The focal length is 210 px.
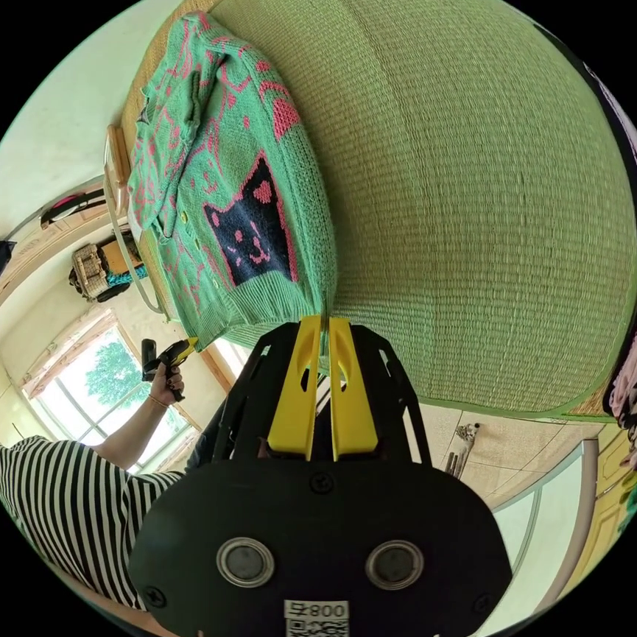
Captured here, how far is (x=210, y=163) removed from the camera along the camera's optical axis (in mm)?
238

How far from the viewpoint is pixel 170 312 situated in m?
0.974

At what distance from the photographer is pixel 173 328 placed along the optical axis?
315.8 centimetres

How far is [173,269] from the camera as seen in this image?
1.910 ft

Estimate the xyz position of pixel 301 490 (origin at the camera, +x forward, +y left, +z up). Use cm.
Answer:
(4.2, 0.5, -4.4)

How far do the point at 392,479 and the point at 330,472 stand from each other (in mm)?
18

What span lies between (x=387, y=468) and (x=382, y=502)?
0.033 feet

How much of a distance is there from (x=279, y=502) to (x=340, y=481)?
0.017 m

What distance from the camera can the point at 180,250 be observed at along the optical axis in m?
0.477

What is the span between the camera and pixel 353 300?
0.216 meters

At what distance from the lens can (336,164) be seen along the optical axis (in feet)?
0.520

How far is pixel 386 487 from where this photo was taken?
0.138ft

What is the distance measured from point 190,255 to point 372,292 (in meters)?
0.470

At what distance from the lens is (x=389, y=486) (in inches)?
1.66

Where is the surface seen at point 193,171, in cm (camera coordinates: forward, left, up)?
(27.4, 22.3, 26.0)

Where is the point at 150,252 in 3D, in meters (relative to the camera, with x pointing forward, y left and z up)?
(0.770, 0.802, 0.319)
